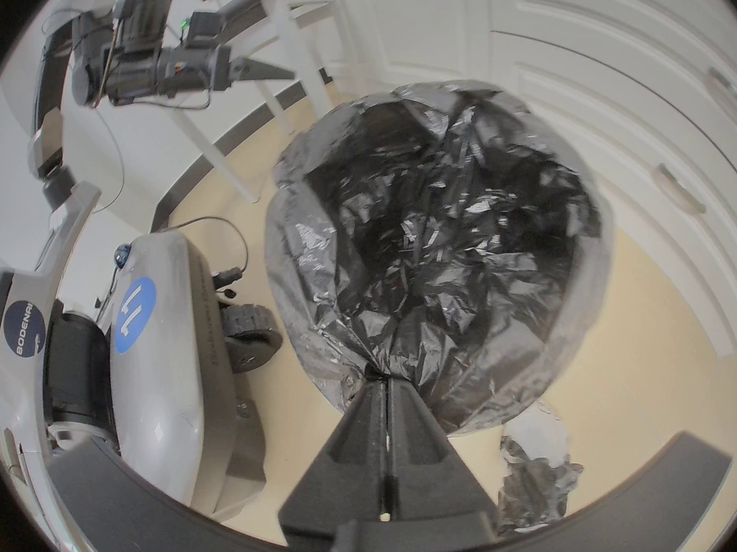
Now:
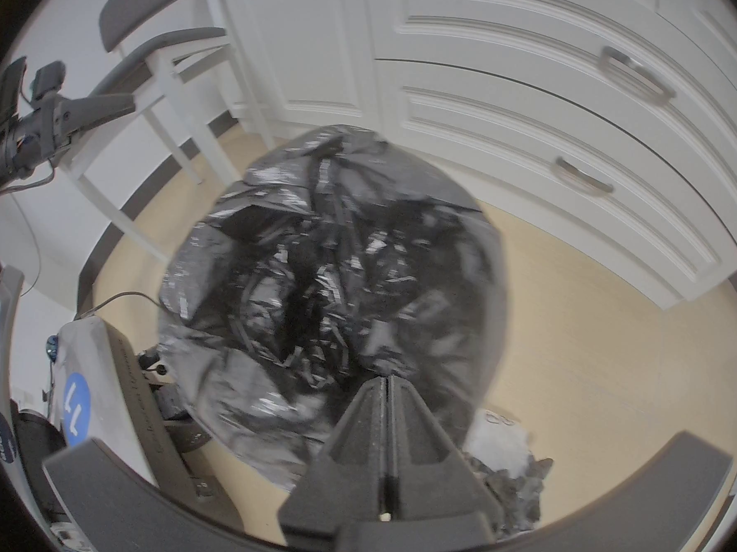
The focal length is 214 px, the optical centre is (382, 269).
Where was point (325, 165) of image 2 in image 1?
[470, 107]
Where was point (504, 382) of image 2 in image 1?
[564, 377]
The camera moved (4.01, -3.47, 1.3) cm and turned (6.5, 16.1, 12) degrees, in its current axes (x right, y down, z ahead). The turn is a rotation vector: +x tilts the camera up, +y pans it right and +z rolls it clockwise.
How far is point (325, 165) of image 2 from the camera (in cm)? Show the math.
Same point in image 1: (470, 107)
Lens distortion: too large to triangulate
Depth ≈ 14.2 cm
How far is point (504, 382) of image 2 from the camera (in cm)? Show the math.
Same point in image 1: (564, 377)
Lens distortion: too large to triangulate
Depth ≈ 28.1 cm
